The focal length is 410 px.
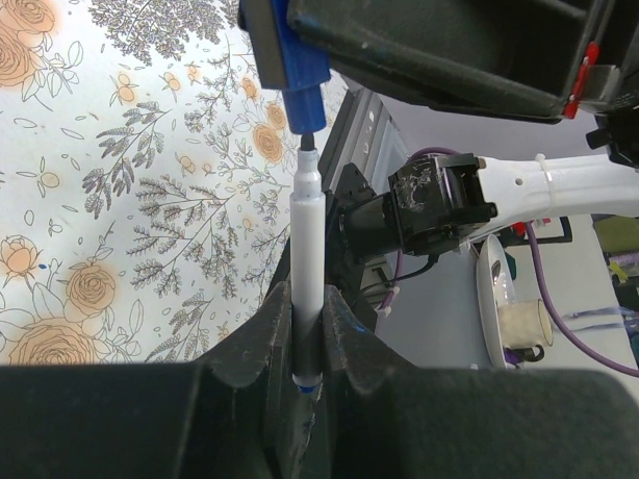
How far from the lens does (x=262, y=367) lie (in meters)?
0.074

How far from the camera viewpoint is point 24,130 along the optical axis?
0.219 meters

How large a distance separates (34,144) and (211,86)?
16.4 centimetres

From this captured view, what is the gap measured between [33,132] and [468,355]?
2.152 ft

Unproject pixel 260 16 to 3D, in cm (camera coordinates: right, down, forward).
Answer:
(-1.2, -4.5, 8.1)

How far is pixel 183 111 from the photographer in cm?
31.8

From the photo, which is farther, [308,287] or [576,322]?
[576,322]

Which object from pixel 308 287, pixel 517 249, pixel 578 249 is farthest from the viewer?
pixel 517 249

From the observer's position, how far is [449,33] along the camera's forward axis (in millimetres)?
97

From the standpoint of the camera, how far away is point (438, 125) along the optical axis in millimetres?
659

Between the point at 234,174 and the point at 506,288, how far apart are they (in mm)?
718

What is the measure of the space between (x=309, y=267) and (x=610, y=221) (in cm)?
300.4

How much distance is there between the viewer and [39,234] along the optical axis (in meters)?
0.211

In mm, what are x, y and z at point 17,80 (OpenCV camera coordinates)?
(-170, -89, 224)

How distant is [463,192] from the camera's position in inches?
14.23

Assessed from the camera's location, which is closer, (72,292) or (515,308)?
(72,292)

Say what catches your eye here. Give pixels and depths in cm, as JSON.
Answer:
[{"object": "white-barrelled pen", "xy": [306, 250], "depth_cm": 10.6}]

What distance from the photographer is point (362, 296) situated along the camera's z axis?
45.3 centimetres
